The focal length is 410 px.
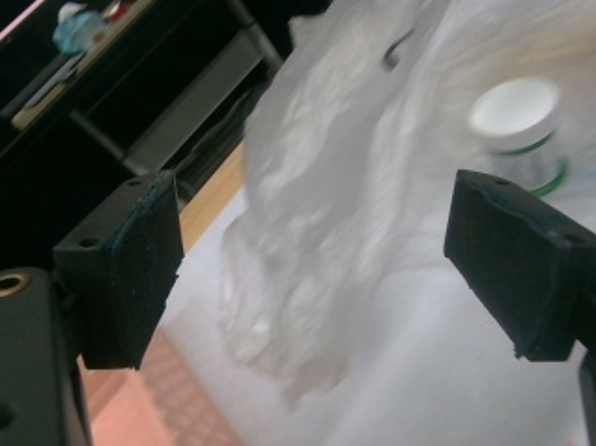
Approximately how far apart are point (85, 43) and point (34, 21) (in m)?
0.29

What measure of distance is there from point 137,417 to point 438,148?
0.944 feet

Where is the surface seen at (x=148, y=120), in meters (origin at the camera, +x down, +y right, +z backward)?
(-0.393, -0.572, -1.545)

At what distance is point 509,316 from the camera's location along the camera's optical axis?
0.09 meters

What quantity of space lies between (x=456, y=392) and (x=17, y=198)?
1.66m

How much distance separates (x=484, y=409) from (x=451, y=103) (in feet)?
0.69

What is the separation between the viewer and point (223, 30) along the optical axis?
5.330ft

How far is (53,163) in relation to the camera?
141.6 cm

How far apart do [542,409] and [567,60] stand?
22.7 cm

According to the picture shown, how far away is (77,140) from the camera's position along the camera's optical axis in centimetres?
140.9

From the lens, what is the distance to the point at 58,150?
1400 mm

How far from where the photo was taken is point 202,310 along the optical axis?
1.065ft

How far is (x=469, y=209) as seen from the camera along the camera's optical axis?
0.10 m

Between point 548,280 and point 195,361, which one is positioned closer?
point 548,280

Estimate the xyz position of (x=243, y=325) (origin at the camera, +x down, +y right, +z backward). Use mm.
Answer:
(74, -39, -291)

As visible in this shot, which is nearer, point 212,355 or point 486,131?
point 486,131

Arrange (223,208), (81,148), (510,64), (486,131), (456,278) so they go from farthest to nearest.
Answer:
(81,148) → (223,208) → (510,64) → (456,278) → (486,131)

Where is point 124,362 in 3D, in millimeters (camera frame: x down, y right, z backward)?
(28, -34, -79)

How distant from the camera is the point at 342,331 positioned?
245 millimetres

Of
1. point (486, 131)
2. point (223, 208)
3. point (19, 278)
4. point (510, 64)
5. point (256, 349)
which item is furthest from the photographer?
point (223, 208)

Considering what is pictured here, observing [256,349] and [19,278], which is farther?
[256,349]

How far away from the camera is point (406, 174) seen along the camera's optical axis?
28.5 cm

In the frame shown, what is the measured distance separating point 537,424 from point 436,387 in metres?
0.04
